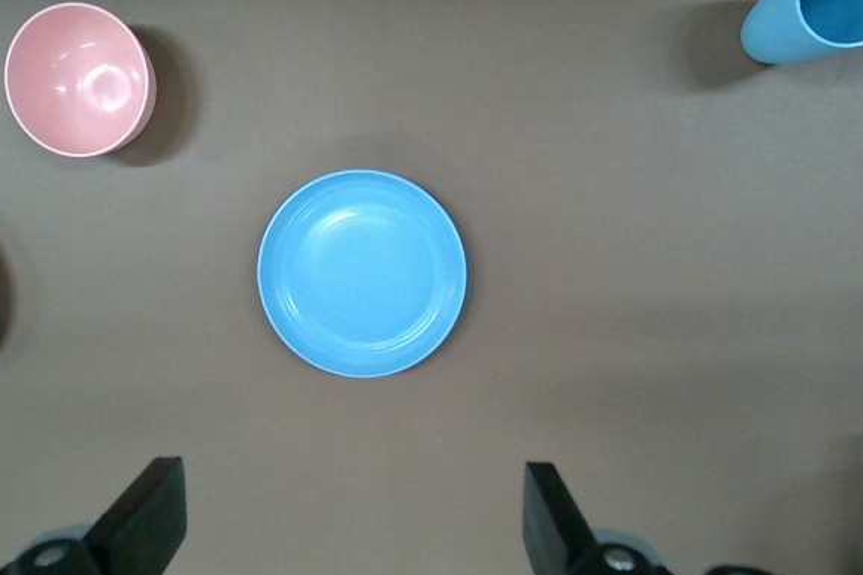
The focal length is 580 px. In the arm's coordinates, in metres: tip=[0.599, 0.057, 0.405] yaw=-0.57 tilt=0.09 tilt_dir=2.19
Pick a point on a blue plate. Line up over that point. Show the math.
Blue plate: pixel (362, 274)
Where the gripper would land: (417, 292)
Error right in the image ≈ -0.054 m
Error up in the image ≈ 0.019 m
Image right, in the arm's axes = (cos(yaw), sin(yaw)) = (cos(-0.57), sin(-0.57)) = (0.842, -0.540)
Image up, in the arm's axes = (-sin(yaw), cos(yaw)) = (0.540, 0.842)
Move = error right × image right + error up × image up = -0.054 × (0.842, -0.540) + 0.019 × (0.540, 0.842) = (-0.035, 0.045) m
Target = tip + move = (0.599, 0.057) + (-0.035, 0.045) = (0.564, 0.102) m
Distance to move = √((-0.035)² + 0.045²) = 0.057 m
Lined up before moving (within 0.02 m)? 0.057 ≥ 0.02, so no
